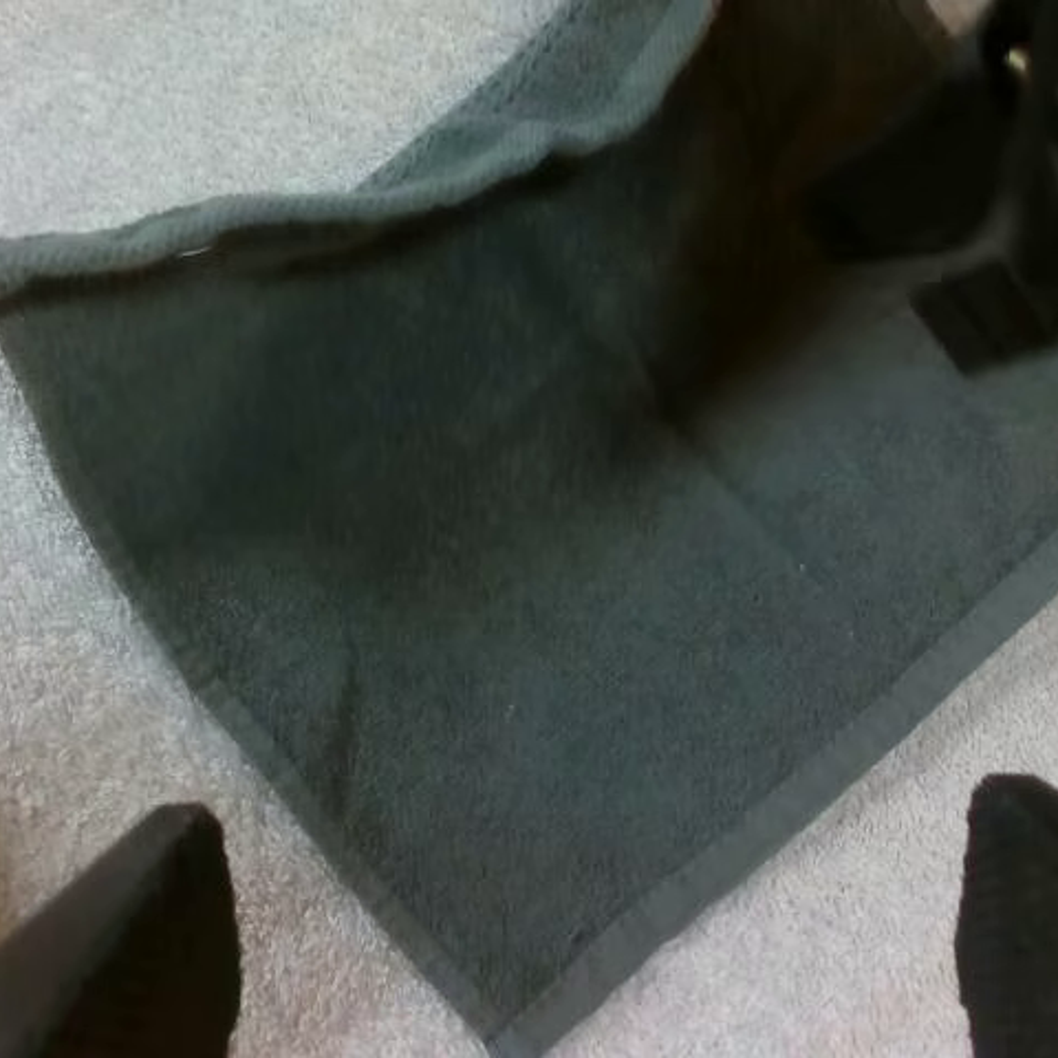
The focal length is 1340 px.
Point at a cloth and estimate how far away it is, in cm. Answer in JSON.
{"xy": [558, 560], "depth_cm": 37.1}
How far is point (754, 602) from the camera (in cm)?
37.4
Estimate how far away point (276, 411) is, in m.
0.370
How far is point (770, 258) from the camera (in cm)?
39.5
